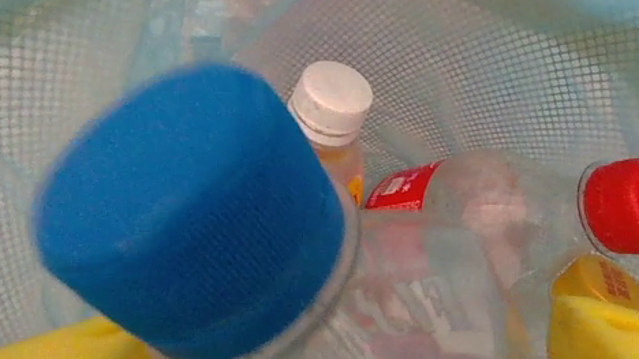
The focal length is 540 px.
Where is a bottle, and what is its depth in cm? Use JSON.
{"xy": [534, 217], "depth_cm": 20.6}
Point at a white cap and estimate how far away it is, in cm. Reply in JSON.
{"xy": [331, 98], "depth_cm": 20.9}
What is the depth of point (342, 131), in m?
0.210
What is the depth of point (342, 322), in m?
0.077
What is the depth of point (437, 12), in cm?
19.5
